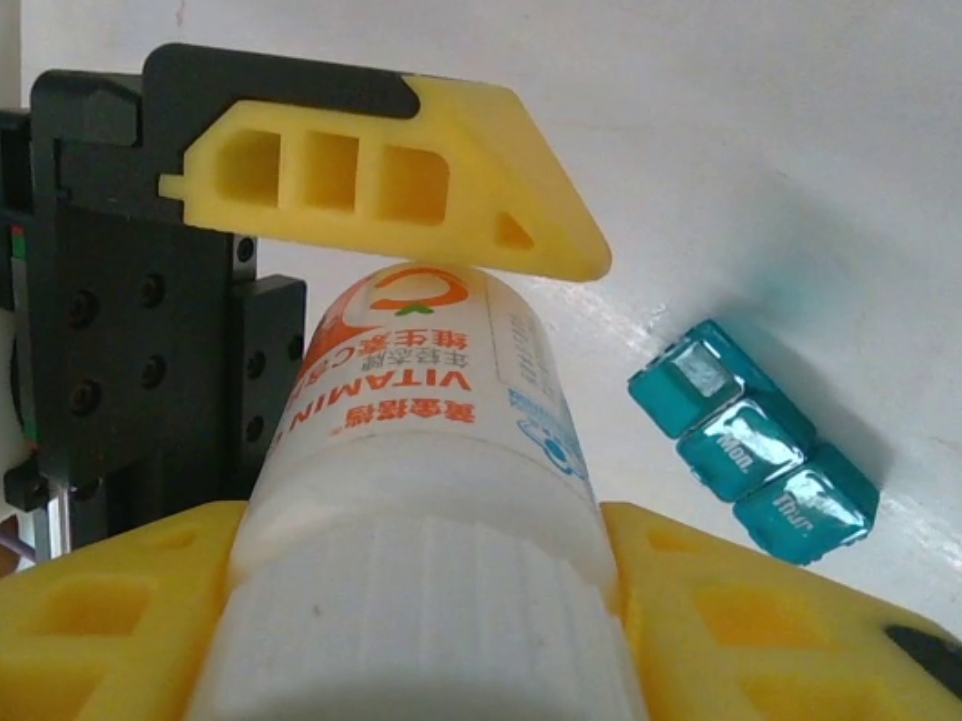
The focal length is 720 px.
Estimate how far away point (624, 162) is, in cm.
27.7
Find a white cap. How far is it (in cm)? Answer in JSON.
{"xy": [396, 619], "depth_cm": 5.6}
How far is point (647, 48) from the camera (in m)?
0.26
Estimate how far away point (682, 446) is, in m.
0.27
